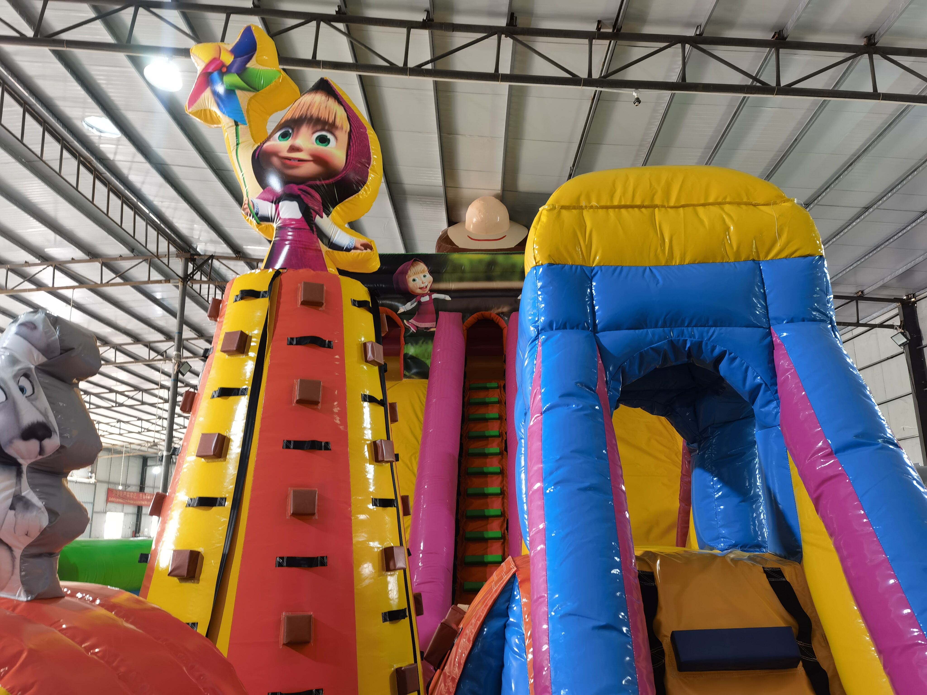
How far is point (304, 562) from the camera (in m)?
3.85
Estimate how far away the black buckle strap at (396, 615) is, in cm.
414.6
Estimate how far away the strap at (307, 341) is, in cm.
434.8
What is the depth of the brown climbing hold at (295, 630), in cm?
371.2
